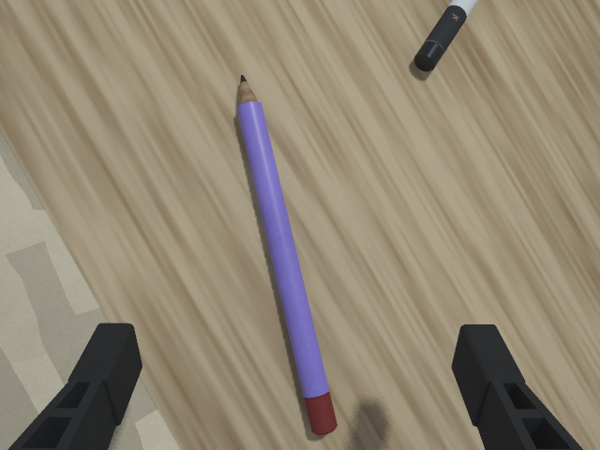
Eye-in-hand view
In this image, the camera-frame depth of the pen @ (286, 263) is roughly 17 centimeters.
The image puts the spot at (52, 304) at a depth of 17 centimeters.
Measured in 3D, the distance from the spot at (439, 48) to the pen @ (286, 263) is 11 centimeters.
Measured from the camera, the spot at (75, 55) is 18 centimeters away.
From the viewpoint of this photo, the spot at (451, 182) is 20 centimeters away.
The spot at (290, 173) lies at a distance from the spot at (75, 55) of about 9 centimeters.
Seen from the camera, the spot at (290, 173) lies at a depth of 19 centimeters.
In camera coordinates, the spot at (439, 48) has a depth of 20 centimeters.
